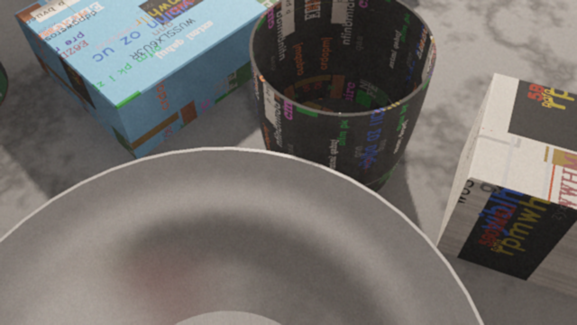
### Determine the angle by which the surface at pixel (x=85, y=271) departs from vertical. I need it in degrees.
42

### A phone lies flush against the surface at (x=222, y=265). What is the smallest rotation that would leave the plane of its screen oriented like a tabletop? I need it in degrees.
38

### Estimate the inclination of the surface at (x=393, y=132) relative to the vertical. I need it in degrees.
1

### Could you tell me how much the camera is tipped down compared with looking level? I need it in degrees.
55

